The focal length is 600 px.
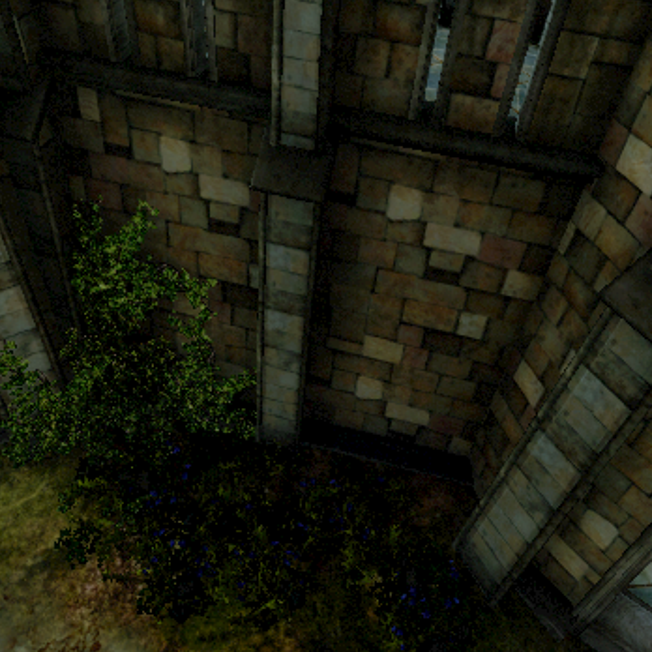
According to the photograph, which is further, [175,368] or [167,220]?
[175,368]

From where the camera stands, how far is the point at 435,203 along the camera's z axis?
23.8ft

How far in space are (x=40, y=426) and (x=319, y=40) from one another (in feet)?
24.0

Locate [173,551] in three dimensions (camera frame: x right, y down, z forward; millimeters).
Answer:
(-2172, 3172, 9347)

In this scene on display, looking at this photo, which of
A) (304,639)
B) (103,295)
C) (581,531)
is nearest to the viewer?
(581,531)

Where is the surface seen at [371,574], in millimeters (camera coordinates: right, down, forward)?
(699, 3494, 9180)

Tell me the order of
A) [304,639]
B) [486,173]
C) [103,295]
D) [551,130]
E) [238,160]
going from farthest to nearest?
[103,295] → [304,639] → [238,160] → [486,173] → [551,130]

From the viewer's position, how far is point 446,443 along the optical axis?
1019 centimetres

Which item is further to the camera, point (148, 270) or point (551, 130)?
point (148, 270)

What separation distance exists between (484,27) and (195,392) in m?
7.15

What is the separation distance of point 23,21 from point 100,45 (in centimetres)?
84

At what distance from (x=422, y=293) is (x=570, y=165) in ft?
8.82

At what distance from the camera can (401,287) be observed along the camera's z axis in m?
8.27

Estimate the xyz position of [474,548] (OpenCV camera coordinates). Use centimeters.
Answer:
(220, 315, 911)

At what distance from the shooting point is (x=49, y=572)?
9095 mm

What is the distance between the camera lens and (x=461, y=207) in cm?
720

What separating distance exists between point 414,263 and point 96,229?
15.2 feet

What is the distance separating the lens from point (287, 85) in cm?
625

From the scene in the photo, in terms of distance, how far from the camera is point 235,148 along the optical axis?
24.5 ft

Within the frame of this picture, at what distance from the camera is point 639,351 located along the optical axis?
5.80m

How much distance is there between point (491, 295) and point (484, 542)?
141 inches

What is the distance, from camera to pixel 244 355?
32.7 ft

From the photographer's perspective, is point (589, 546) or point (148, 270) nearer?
point (589, 546)
